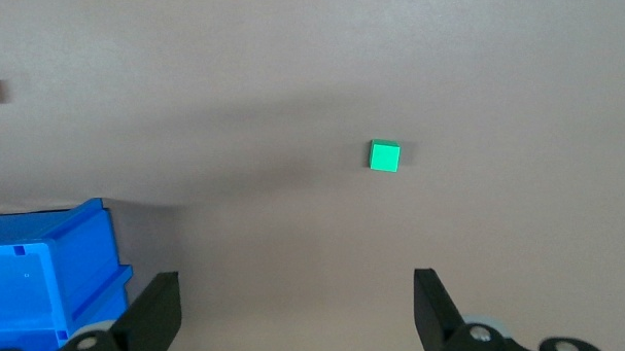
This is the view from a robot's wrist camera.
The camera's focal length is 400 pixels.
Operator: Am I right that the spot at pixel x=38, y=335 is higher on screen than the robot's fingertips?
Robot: no
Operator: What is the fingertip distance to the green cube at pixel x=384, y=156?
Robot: 394 mm
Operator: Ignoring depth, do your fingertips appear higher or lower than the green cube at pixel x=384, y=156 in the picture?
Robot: lower
